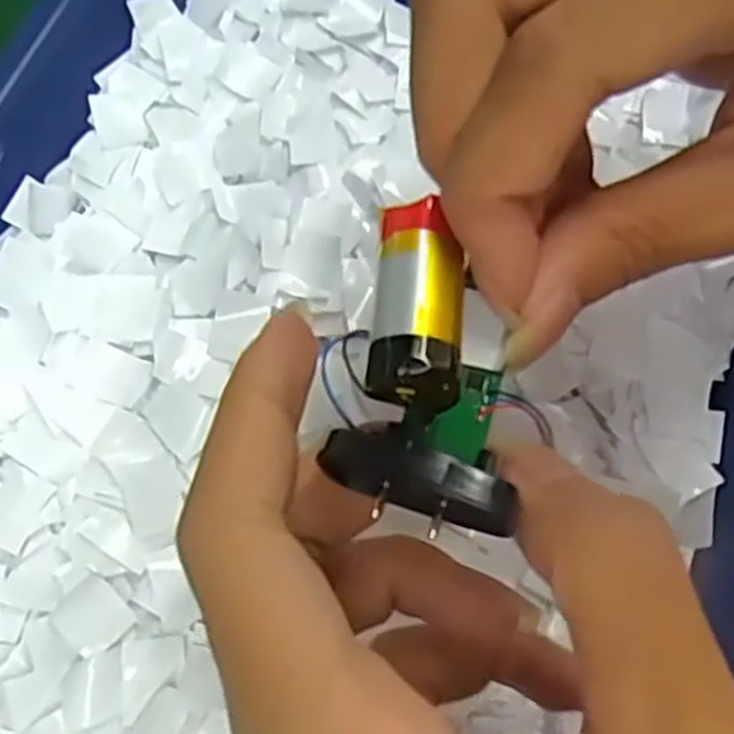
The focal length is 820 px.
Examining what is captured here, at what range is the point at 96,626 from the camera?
206mm

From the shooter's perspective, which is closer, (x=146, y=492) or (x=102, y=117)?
(x=146, y=492)

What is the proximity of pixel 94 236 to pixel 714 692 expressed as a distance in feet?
0.642

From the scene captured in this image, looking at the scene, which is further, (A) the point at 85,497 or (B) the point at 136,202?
(B) the point at 136,202

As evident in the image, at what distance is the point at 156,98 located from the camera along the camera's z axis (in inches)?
10.30

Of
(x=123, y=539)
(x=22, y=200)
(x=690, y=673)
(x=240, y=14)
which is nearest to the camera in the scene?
(x=690, y=673)

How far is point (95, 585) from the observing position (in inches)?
8.30

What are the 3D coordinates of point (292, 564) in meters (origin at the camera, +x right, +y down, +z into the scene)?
(-0.011, 0.028, 0.119)

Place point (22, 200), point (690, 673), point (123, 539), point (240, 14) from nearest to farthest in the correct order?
point (690, 673) < point (123, 539) < point (22, 200) < point (240, 14)

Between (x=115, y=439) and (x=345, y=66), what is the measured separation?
0.449 feet

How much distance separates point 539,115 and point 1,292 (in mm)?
175

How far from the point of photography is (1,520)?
214mm

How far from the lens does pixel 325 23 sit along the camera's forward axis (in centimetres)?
27.2

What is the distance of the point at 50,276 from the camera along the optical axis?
0.790 ft

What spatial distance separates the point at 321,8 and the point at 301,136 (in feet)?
0.180

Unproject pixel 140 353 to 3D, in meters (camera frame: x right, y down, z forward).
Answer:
(-0.065, -0.004, 0.234)

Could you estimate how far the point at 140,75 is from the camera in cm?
26.3

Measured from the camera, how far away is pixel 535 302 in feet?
0.470

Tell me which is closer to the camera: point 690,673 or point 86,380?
point 690,673

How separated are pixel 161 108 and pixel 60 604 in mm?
152

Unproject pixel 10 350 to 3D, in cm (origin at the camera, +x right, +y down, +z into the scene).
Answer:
(-10.1, -0.5, 23.3)

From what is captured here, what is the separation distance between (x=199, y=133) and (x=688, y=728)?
0.692 feet

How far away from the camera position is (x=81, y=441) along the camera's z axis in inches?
8.85
